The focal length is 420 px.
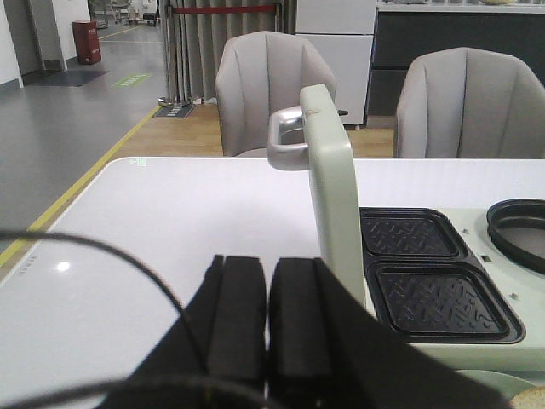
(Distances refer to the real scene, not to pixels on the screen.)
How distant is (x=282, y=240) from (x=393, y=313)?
0.808ft

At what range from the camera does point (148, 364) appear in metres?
0.071

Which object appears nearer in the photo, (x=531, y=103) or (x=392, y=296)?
(x=392, y=296)

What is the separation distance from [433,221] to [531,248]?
0.116 meters

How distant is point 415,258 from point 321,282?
43.3 cm

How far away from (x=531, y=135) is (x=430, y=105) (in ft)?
0.998

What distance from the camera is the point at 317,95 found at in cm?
45.1

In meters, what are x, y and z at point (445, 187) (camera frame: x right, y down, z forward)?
(0.326, 0.004, 0.792)

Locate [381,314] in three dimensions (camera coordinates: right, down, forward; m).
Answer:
(0.105, 0.126, 0.410)

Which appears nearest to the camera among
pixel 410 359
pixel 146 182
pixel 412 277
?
pixel 410 359

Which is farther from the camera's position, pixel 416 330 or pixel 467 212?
pixel 467 212

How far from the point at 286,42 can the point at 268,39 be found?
74 mm

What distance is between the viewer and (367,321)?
0.082m

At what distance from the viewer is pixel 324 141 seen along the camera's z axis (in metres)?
0.329

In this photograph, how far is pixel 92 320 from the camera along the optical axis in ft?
1.592

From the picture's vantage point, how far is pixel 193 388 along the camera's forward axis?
0.218ft

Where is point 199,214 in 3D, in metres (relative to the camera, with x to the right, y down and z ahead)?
(-0.124, 0.048, 0.704)

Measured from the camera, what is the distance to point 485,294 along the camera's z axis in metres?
0.436

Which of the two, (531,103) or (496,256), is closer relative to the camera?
(496,256)

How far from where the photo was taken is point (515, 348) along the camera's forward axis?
376 millimetres

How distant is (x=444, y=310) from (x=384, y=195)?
1.178 feet

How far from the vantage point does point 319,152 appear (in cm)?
31.7

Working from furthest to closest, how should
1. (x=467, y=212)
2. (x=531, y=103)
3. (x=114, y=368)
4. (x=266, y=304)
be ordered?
(x=531, y=103) > (x=467, y=212) > (x=114, y=368) > (x=266, y=304)
